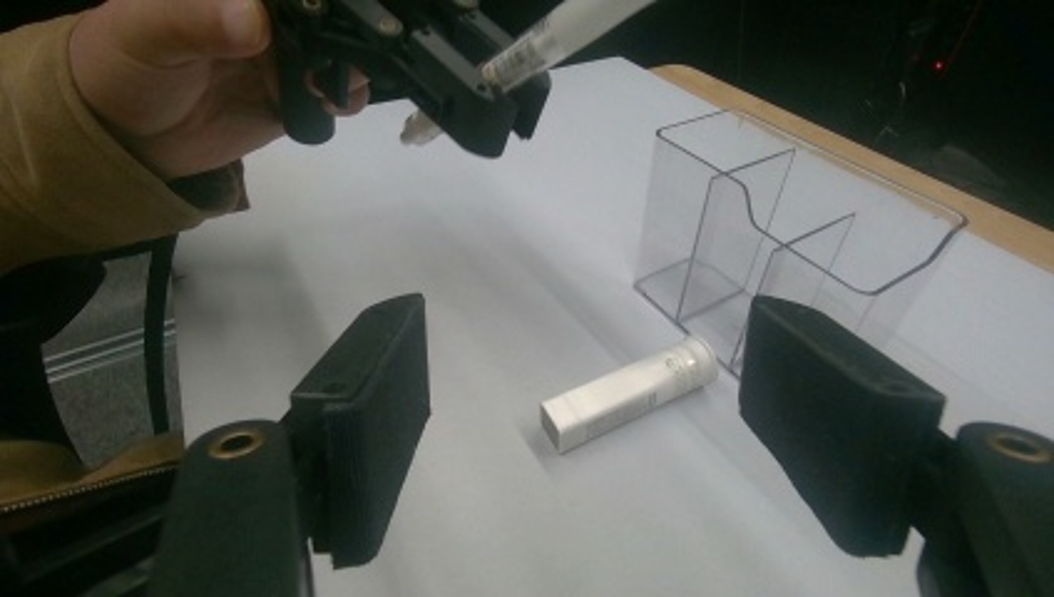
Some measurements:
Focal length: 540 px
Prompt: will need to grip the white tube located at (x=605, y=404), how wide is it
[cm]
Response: approx. 2.3 cm

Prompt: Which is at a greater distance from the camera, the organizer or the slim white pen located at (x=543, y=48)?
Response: the organizer

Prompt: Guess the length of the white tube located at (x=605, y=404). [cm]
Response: approx. 9.2 cm

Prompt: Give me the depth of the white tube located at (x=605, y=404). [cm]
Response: approx. 24.5 cm

